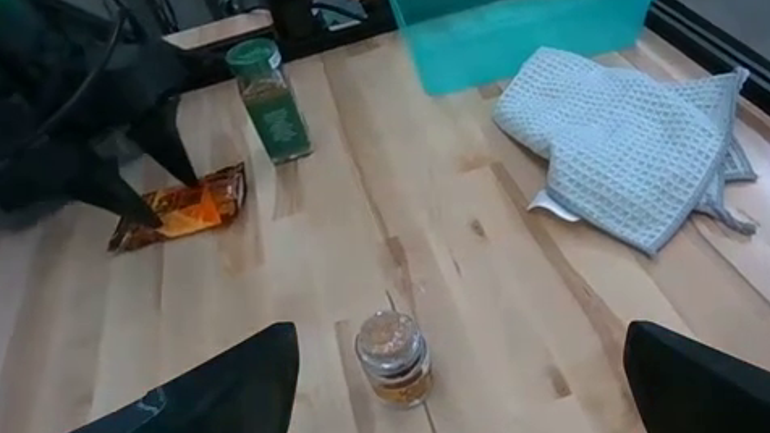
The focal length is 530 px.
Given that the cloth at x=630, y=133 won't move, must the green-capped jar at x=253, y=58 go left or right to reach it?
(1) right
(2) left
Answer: (1)
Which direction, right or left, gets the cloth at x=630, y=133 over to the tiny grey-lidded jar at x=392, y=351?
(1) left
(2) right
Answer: (1)
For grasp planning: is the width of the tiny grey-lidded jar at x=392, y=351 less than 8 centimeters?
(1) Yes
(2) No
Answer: (1)
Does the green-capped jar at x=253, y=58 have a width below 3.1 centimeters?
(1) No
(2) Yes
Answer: (1)
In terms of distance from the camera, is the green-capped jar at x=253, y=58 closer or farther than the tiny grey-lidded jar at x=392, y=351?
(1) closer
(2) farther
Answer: (2)
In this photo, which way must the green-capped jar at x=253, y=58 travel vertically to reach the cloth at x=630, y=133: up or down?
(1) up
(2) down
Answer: (2)
